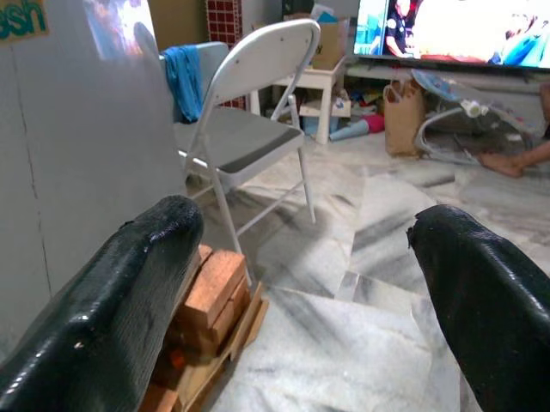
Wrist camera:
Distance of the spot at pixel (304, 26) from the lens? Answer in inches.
33.4 in
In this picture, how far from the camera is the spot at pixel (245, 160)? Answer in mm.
961 mm
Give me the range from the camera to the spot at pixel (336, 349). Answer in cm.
91.1 cm
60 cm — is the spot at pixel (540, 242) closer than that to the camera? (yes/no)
no
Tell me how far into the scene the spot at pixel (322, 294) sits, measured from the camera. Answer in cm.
105.6 cm
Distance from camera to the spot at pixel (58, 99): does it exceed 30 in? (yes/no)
no
